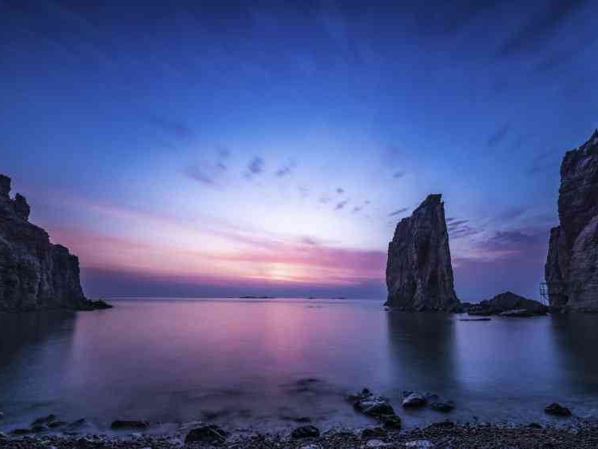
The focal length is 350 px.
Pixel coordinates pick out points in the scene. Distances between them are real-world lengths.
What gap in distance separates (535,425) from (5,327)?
5229 centimetres

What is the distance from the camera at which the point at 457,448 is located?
8.06 m

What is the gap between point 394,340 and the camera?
116 ft

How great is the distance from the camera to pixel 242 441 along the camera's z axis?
9.55 metres

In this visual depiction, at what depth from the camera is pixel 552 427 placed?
34.1 feet

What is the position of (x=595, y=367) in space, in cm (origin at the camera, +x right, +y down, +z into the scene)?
(1632, 791, 1961)

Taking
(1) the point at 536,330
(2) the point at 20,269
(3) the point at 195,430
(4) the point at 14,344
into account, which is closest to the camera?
(3) the point at 195,430

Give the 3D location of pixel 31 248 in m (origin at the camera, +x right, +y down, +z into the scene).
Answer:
(-60.27, 5.29, 77.92)

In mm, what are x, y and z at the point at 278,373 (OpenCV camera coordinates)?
(-1236, 8679, 20421)

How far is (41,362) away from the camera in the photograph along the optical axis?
72.2 feet

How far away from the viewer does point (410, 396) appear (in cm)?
1347

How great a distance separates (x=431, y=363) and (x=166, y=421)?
17273mm

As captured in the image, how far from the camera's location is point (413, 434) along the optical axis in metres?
9.58

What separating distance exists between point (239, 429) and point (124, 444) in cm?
335

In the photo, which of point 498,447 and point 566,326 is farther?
point 566,326

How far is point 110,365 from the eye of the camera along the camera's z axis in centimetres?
2180

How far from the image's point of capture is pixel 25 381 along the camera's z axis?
55.5 ft

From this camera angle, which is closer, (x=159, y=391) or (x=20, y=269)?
(x=159, y=391)

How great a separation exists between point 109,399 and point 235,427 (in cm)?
665

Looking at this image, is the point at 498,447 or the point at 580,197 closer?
the point at 498,447

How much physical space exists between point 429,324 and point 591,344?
26902mm

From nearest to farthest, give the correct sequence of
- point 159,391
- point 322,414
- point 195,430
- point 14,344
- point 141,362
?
point 195,430, point 322,414, point 159,391, point 141,362, point 14,344

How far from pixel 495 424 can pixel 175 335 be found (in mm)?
36329
